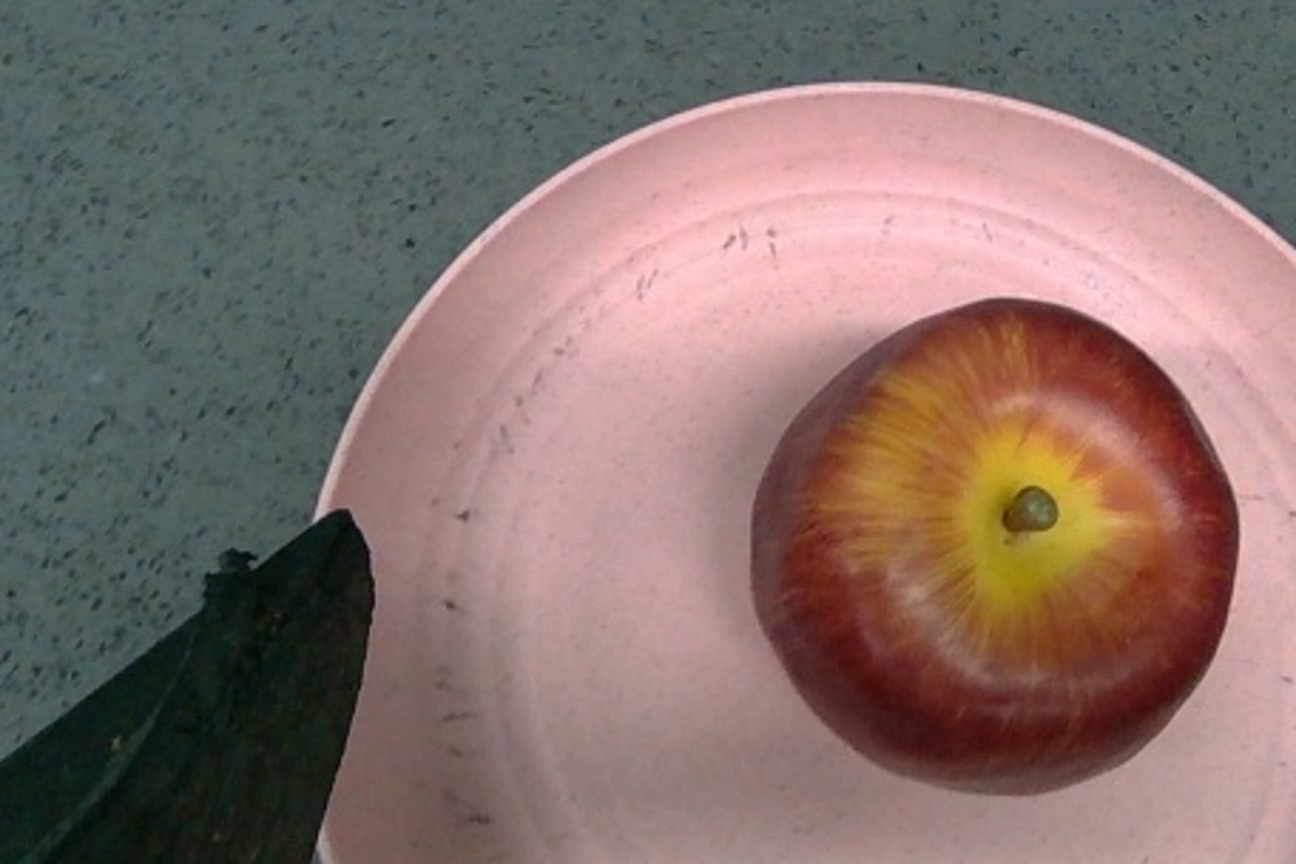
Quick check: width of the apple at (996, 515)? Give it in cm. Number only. 8
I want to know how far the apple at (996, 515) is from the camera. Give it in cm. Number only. 17
